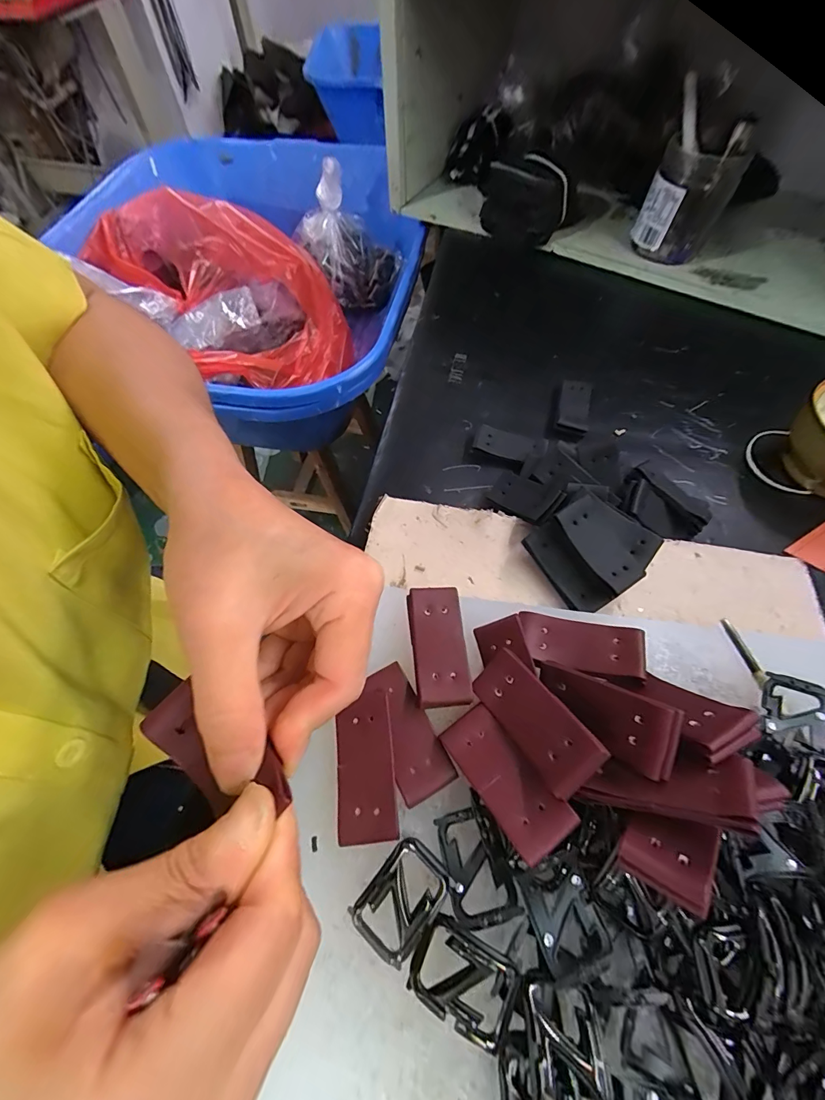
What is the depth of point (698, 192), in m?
0.41
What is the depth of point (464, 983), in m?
0.15
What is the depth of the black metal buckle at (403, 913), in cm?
16.9
